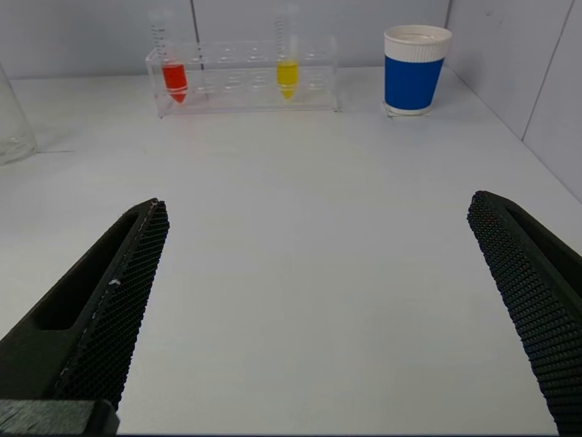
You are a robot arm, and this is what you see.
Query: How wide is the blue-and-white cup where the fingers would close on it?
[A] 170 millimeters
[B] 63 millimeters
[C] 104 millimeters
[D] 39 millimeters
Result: B
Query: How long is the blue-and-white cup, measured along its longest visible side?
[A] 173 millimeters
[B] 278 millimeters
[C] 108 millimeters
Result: C
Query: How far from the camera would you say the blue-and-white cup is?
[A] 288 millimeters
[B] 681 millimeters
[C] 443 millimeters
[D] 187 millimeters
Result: C
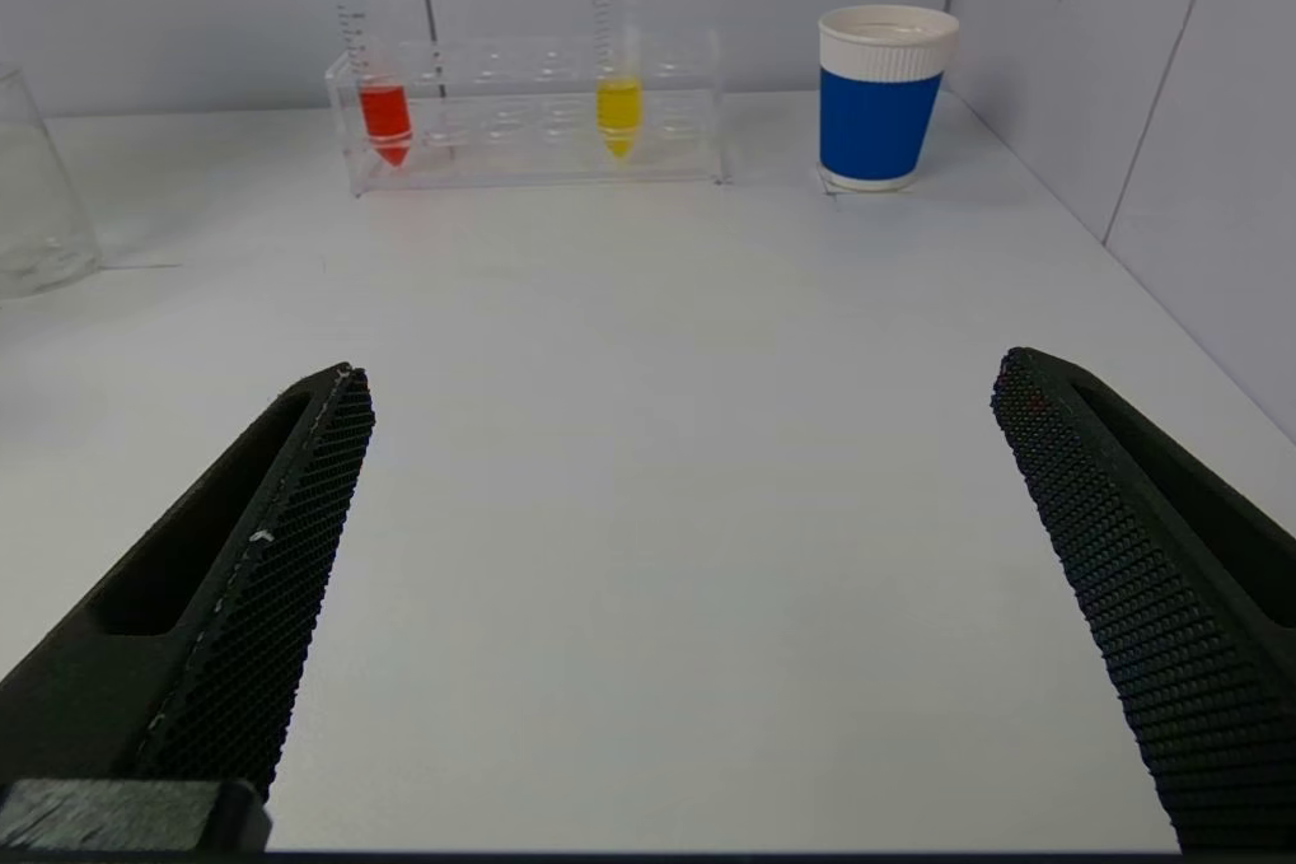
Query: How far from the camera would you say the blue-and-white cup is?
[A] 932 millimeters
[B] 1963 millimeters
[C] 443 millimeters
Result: C
